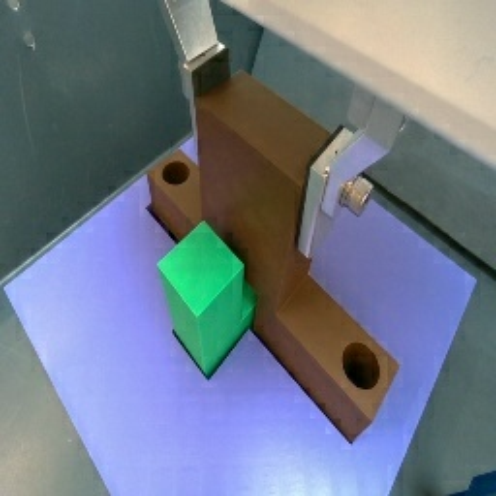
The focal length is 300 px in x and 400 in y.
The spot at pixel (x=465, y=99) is 0.20 m above the table.
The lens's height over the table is 0.23 m.
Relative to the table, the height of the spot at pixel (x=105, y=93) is 0.06 m.
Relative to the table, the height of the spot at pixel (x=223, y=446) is 0.05 m.
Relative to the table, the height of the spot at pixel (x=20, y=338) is 0.00 m.
